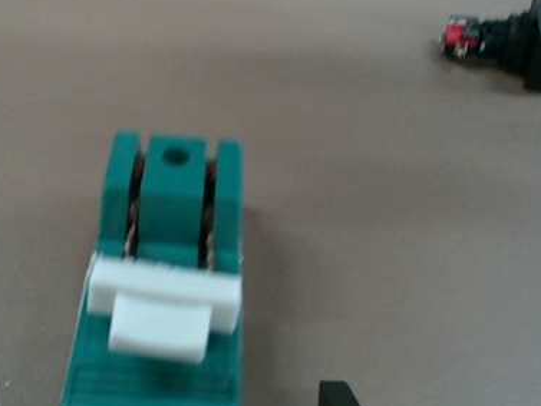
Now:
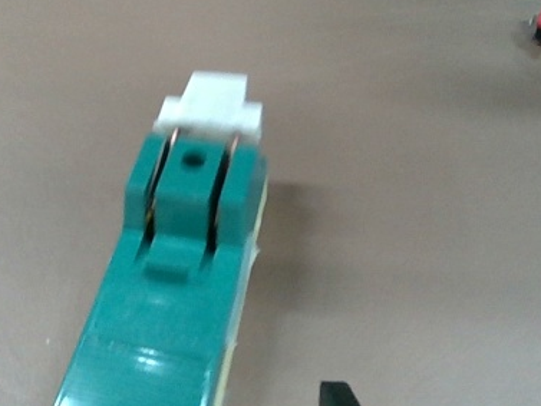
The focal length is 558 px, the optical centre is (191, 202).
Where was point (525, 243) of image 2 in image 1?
[485, 235]
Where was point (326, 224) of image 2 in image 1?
[297, 229]
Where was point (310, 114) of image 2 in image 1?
[257, 123]
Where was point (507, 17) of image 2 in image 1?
[415, 37]
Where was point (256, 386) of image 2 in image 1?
out of view
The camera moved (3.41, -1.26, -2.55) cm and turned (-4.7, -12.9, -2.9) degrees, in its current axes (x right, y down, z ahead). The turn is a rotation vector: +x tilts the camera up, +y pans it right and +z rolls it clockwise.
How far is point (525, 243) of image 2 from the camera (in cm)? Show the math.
Match in image 1: (485, 235)
Lens distortion: small
Without the rotation = (485, 235) rotated by (4.7, 12.9, 2.9) degrees = (668, 211)
Parallax in x = 668 − 525 = 143 px
Pixels from centre = 668 − 191 = 477 px
Depth = (focal length × move right − pixels from centre × move ahead) ÷ parallax = (558 × 3.41 − 477 × (-2.55)) ÷ 143 = (1902.78 − (-1216.35)) ÷ 143 = 3119.13 ÷ 143 = 21.8 cm
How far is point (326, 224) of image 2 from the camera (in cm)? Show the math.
Match in image 1: (297, 229)
Lens distortion: small
Without the rotation = (297, 229) rotated by (4.7, 12.9, 2.9) degrees = (435, 192)
Parallax in x = 435 − 326 = 109 px
Pixels from centre = 435 − 191 = 244 px
Depth = (focal length × move right − pixels from centre × move ahead) ÷ parallax = (558 × 3.41 − 244 × (-2.55)) ÷ 109 = (1902.78 − (-622.2)) ÷ 109 = 2524.98 ÷ 109 = 23.2 cm
